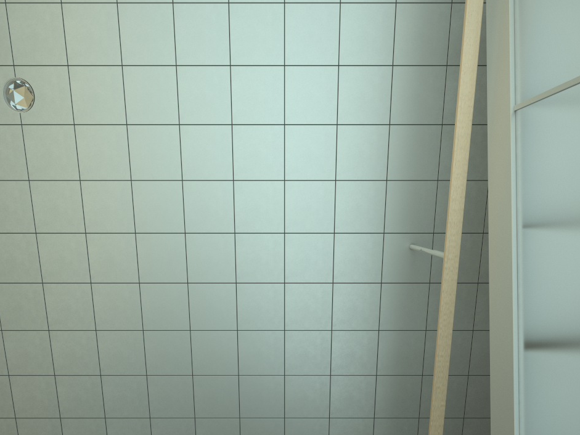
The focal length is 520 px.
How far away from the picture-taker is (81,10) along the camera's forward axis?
3487mm

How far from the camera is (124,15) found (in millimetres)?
3490

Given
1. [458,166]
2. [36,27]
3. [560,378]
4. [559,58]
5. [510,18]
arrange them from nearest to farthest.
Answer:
[560,378] < [559,58] < [510,18] < [458,166] < [36,27]

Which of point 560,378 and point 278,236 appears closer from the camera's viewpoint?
point 560,378

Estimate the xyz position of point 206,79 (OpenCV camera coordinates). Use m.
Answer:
(-0.50, -0.79, 3.50)

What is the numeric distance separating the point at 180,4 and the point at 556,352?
2.84 m

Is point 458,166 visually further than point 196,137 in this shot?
No

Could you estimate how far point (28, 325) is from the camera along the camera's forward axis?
3.50 metres

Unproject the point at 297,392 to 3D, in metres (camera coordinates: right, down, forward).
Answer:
(0.05, 1.20, 3.52)

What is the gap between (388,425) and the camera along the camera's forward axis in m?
3.53

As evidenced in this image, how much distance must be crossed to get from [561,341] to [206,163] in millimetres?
2384

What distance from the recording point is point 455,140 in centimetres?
266

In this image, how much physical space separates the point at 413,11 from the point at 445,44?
261 millimetres

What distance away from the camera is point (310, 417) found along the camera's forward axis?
352 centimetres

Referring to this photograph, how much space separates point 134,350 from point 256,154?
1527 mm

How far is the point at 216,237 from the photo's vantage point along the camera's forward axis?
351cm

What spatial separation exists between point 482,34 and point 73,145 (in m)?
2.55

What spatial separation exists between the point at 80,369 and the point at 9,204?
115cm

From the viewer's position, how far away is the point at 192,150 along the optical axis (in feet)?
11.5

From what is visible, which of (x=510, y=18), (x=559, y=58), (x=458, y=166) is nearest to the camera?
(x=559, y=58)

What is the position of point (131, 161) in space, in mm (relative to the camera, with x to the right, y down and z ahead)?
(-991, -330, 3495)

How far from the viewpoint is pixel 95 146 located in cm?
349
